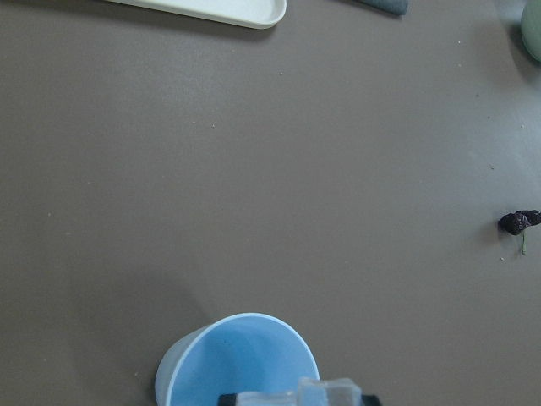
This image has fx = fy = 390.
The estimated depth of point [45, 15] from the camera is 269mm.
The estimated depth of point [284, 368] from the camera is 220mm.
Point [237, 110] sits 320mm from the camera.
